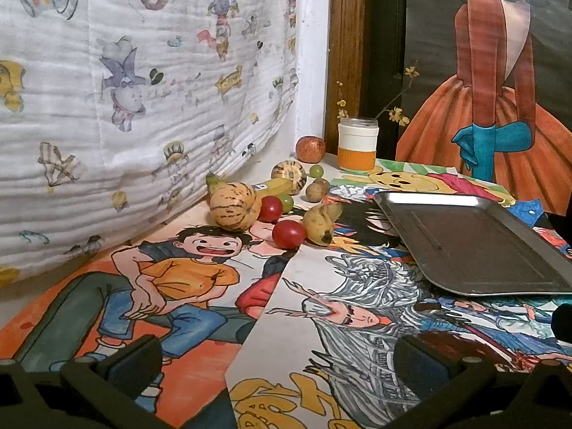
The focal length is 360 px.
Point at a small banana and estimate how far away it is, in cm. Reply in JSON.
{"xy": [319, 219], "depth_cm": 35.2}
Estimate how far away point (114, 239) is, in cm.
28.1
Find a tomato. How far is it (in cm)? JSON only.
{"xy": [289, 234], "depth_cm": 34.9}
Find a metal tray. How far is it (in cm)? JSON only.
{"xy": [468, 245], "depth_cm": 38.7}
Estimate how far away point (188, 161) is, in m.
0.35
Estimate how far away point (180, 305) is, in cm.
25.0
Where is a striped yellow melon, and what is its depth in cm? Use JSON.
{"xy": [234, 205], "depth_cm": 36.4}
